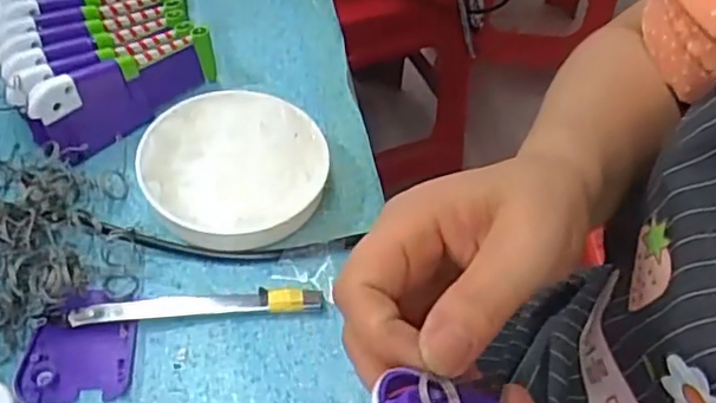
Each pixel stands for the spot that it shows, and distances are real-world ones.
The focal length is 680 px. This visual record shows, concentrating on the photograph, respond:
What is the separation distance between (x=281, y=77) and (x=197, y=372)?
214mm

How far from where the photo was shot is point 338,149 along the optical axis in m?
0.434

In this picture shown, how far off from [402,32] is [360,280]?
2.565 feet

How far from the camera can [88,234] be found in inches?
14.23

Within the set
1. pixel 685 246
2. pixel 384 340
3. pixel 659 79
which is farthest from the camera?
pixel 659 79

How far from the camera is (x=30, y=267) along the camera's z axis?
1.122 feet

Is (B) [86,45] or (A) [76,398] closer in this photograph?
(A) [76,398]

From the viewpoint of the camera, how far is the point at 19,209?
0.346 m

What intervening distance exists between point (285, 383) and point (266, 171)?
120mm

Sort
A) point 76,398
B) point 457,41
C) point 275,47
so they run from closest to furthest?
point 76,398
point 275,47
point 457,41

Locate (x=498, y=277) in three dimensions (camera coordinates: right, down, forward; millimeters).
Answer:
(48, 26, 233)

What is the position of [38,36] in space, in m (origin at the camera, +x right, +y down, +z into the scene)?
(-0.190, -0.098, 0.397)

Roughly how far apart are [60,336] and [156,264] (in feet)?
0.198

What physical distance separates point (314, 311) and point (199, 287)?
6.4cm

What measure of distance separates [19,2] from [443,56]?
0.718m

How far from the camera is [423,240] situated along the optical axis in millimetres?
243

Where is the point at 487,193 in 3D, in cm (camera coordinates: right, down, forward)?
(4.8, -0.3, 25.2)

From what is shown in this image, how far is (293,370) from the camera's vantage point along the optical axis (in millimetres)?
344

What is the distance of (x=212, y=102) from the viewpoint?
16.25 inches

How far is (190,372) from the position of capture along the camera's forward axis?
0.338 metres

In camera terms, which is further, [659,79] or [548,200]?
[659,79]

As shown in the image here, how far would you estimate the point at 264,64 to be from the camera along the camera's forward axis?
0.471m

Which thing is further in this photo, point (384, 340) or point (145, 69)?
point (145, 69)
